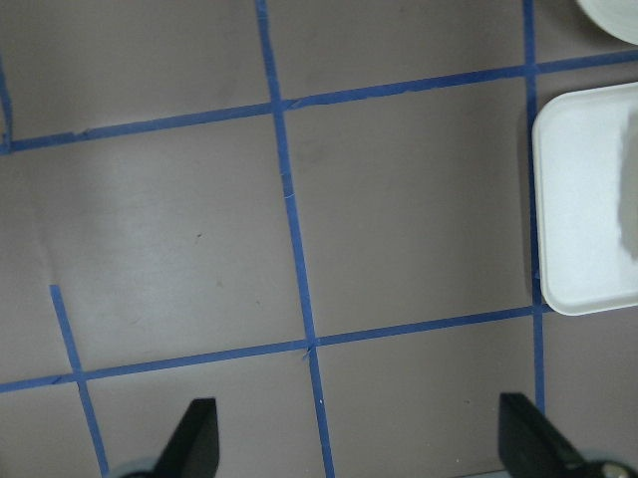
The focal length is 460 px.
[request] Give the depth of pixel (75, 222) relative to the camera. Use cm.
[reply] The depth is 44.8 cm.
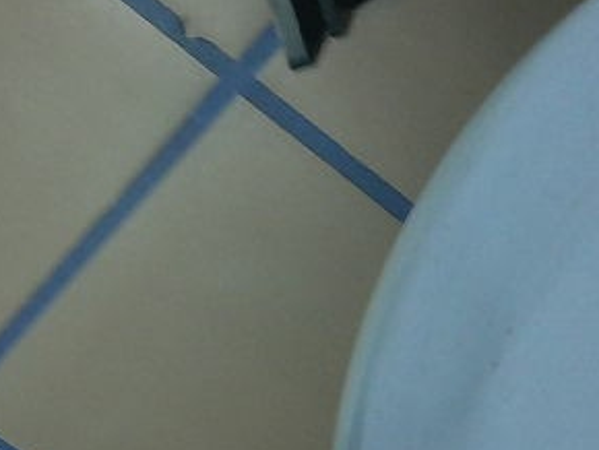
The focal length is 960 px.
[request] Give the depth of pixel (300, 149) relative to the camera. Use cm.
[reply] The depth is 38.9 cm.
